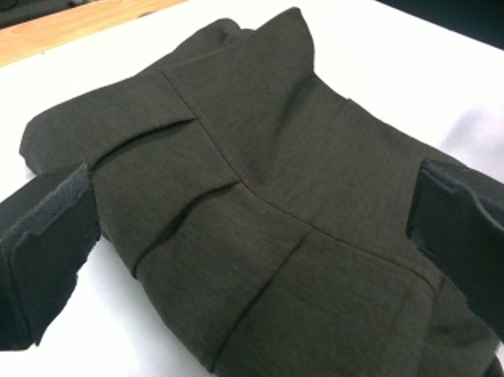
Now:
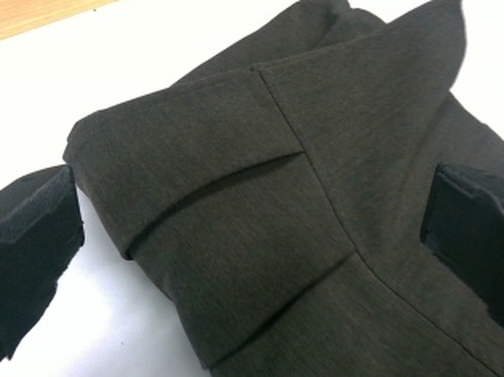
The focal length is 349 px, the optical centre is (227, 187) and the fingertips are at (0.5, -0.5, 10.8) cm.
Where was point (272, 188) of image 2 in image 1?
[173, 144]
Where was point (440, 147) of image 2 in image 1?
[309, 113]
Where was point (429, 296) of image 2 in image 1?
[294, 203]
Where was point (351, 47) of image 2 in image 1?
[229, 49]
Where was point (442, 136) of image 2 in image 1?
[310, 106]
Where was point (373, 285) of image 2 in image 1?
[253, 200]
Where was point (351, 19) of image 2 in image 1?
[237, 35]
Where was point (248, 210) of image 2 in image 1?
[155, 158]
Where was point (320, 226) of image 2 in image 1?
[210, 163]
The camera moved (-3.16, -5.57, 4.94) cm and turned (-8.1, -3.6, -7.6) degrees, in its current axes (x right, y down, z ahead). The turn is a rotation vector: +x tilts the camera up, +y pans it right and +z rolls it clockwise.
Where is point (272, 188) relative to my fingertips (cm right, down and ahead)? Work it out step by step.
Match in image 1: (173, 144)
Lens distortion: small
Corrected for the turn = (173, 144) rotated by (8.1, 3.6, 7.6) degrees = (204, 88)
Shift in y = 88 − 188 = -100 px
Pixels from centre = 88 − 187 = -99 px
Depth = (focal length × move down − pixels from centre × move ahead) / shift = (349 × (-5.57) − (-99) × 4.94) / (-100) = (-1943.93 − (-489.06)) / (-100) = -1454.87 / (-100) = 14.5 cm
Right of the camera = (x − centre x) × depth / focal length = (272 − 227) × 14.5 / 349 = 1.9 cm
Down from the camera = (y − centre y) × depth / focal length = (188 − 187) × 14.5 / 349 = 0.0 cm
Offset = (right, down, depth) − fingertips = (1.9, 0.0, 14.5) − (0.5, -0.5, 10.8) = (1.4, 0.5, 3.7) cm
If I closed now, would that point be between the fingertips? no
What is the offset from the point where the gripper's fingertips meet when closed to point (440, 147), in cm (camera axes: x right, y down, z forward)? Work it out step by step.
Match in image 1: (309, 113)
Lens distortion: small
Corrected for the turn = (309, 113) rotated by (8.1, 3.6, 7.6) degrees = (349, 72)
Shift in x = 349 − 440 = -91 px
Pixels from centre = 349 − 227 = 122 px
Depth = (focal length × move right − pixels from centre × move ahead) / shift = (349 × (-3.16) − 122 × 4.94) / (-91) = (-1102.84 − 602.68) / (-91) = -1705.52 / (-91) = 18.7 cm
Right of the camera ≈ 11.6 cm
Down from the camera ≈ -2.1 cm
Offset = (right, down, depth) − fingertips = (11.6, -2.1, 18.7) − (0.5, -0.5, 10.8) = (11.1, -1.6, 7.9) cm
If I closed now, would that point be between the fingertips? no
